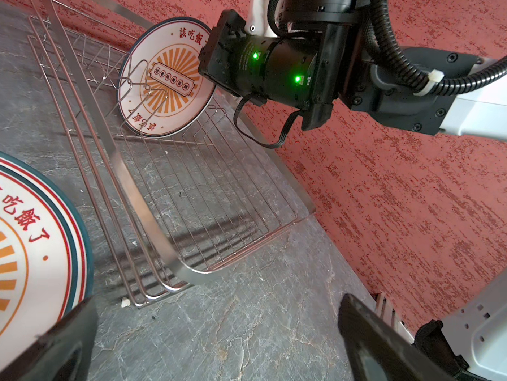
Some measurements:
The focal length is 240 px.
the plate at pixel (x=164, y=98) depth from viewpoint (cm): 35.9
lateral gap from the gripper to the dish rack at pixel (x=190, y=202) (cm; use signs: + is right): -3.8
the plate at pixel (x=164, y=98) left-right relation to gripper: left
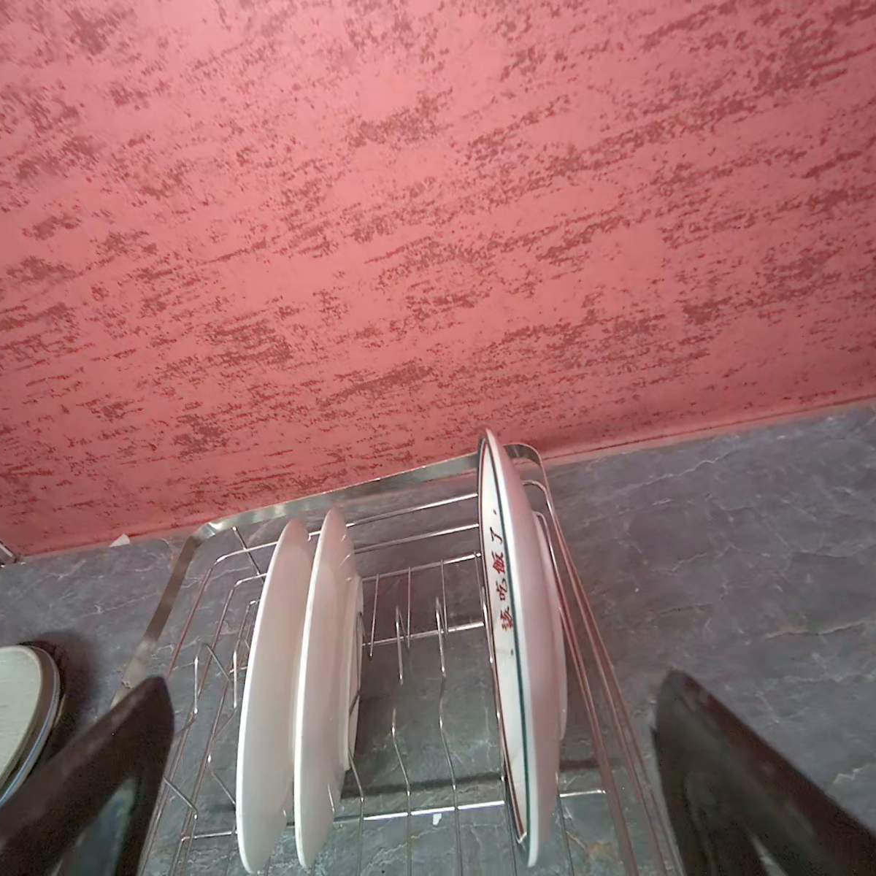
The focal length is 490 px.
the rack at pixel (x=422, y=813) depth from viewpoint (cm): 31.9
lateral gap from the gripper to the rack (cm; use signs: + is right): +1.3
